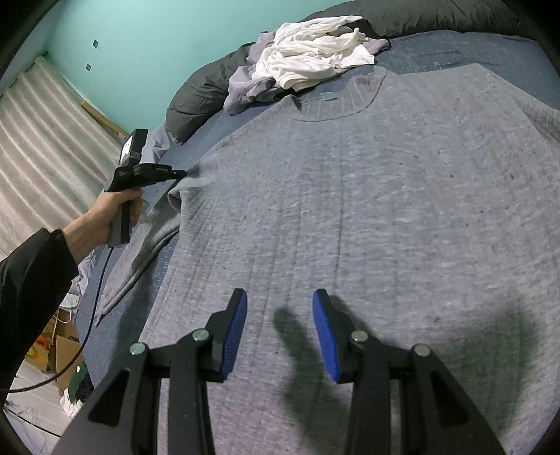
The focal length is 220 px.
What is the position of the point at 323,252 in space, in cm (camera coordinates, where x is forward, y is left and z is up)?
(13.2, -2.7, -0.8)

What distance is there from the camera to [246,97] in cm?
44.4

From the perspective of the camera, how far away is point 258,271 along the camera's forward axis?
0.151 metres

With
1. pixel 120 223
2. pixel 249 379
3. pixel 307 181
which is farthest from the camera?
pixel 120 223

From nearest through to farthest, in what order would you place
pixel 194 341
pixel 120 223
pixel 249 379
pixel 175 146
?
1. pixel 194 341
2. pixel 249 379
3. pixel 120 223
4. pixel 175 146

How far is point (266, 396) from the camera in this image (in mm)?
103

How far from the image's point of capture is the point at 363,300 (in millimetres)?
105

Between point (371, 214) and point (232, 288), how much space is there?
11.2 cm

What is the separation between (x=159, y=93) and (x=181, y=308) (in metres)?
1.505

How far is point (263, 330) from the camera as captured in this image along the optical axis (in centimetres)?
12.8

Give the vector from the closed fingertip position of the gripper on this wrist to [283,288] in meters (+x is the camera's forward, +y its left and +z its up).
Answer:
(0.007, -0.002, 0.005)

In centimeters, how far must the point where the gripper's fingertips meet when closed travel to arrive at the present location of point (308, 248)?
3.7

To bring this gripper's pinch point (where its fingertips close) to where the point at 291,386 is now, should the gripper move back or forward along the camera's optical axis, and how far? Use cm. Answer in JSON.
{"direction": "back", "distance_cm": 2.9}

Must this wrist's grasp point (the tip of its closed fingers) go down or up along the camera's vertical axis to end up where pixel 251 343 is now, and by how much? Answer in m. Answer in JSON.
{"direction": "down", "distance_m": 0.031}

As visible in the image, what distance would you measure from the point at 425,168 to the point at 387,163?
0.029 metres

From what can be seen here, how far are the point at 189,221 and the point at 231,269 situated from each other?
10.9cm

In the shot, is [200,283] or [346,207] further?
[200,283]

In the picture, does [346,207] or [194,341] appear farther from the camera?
[346,207]

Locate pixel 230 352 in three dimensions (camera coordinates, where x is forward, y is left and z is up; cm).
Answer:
(7.9, 2.0, -4.6)

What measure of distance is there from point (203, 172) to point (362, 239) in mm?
295

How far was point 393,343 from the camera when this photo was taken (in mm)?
86

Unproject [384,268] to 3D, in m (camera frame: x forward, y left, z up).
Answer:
(0.106, -0.057, -0.015)

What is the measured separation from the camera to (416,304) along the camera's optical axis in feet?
0.288

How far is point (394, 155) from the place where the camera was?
138 mm

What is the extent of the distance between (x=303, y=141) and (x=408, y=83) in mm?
152

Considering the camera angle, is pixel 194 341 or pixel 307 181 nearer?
pixel 194 341

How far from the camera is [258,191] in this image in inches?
8.31
